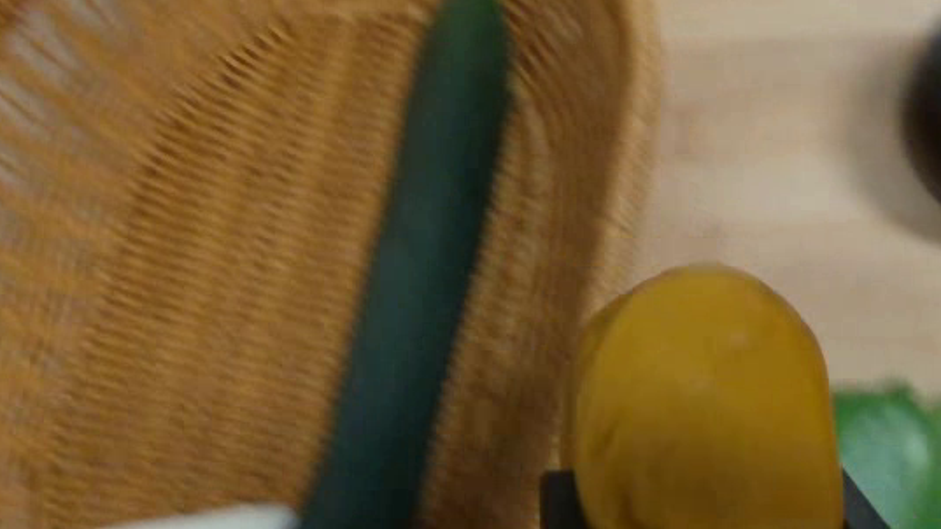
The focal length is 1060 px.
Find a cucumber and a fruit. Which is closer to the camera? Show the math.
Cucumber: pixel (400, 352), depth ~ 32.2 cm
Fruit: pixel (707, 470), depth ~ 16.0 cm
Compare the depths: 16.0 < 32.2
Answer: fruit
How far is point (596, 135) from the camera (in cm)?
36.1
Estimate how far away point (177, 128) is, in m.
0.425
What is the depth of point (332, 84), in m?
0.418
